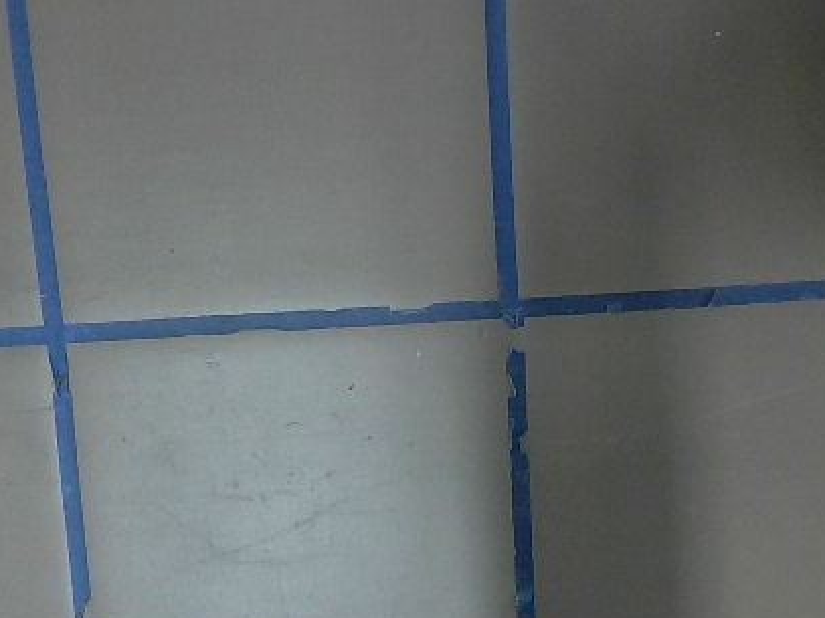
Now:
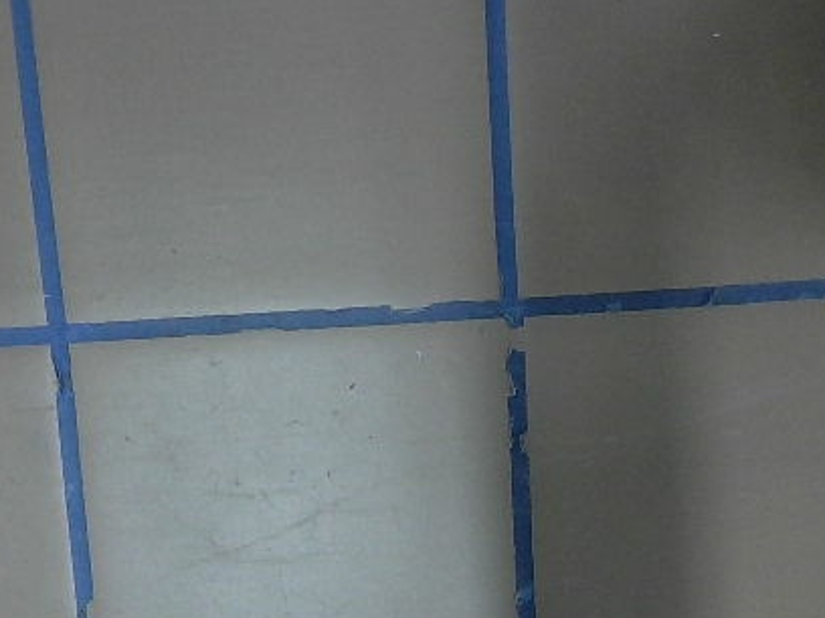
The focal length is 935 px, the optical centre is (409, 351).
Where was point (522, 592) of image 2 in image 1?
[522, 594]
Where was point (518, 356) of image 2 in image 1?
[518, 357]
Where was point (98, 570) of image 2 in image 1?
[95, 572]
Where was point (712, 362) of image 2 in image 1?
[713, 363]
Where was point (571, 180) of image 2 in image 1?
[571, 180]
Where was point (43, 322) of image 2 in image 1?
[40, 322]
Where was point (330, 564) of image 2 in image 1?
[329, 566]
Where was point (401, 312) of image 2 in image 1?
[400, 312]
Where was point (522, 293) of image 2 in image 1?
[522, 294]
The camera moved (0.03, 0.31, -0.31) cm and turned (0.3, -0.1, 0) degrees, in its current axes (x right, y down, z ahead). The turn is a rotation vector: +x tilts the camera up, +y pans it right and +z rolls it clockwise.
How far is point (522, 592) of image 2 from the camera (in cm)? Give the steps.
In image 1: (522, 594)
Lens distortion: small
Without the rotation = (522, 594) rotated by (-0.3, 0.1, 0) degrees = (524, 599)
Shift in y = 599 - 592 = 7 px, too small to triangulate
Depth by eye ≈ 50.8 cm
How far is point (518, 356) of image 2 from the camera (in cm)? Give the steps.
In image 1: (518, 357)
Lens distortion: small
Without the rotation = (518, 357) rotated by (-0.3, 0.1, 0) degrees = (520, 362)
Shift in y = 362 - 356 = 6 px, too small to triangulate
Depth by eye ≈ 49.2 cm
